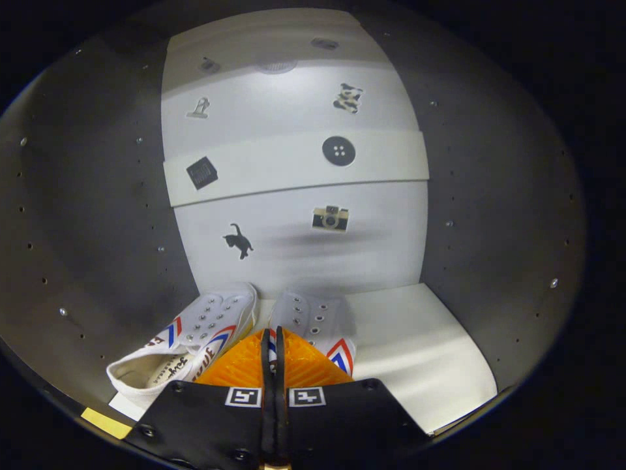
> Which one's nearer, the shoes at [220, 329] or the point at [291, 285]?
The shoes at [220, 329] is closer.
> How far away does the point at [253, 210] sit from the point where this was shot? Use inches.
Roughly 9.6in from the viewpoint.
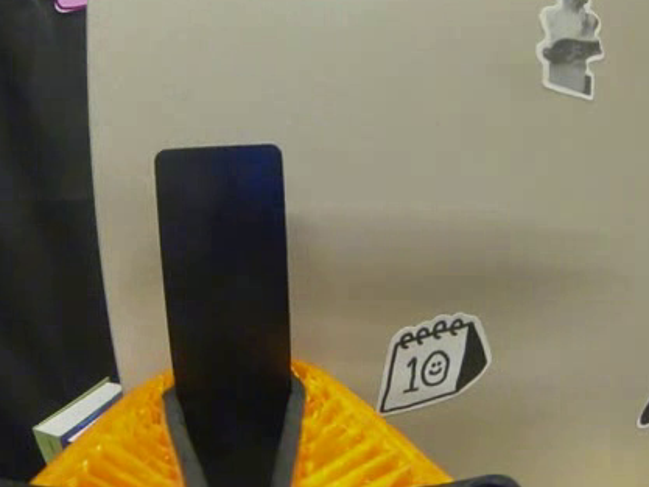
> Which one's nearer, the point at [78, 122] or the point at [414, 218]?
The point at [414, 218] is closer.
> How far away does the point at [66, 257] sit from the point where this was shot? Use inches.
Roughly 29.9in from the viewpoint.
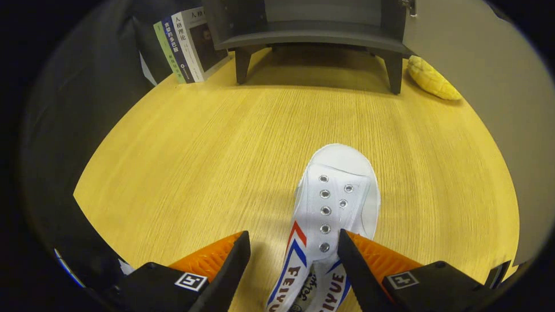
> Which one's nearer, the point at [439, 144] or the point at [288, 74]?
The point at [439, 144] is closer.
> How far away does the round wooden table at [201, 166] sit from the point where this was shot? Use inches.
Roughly 9.7in from the viewpoint.
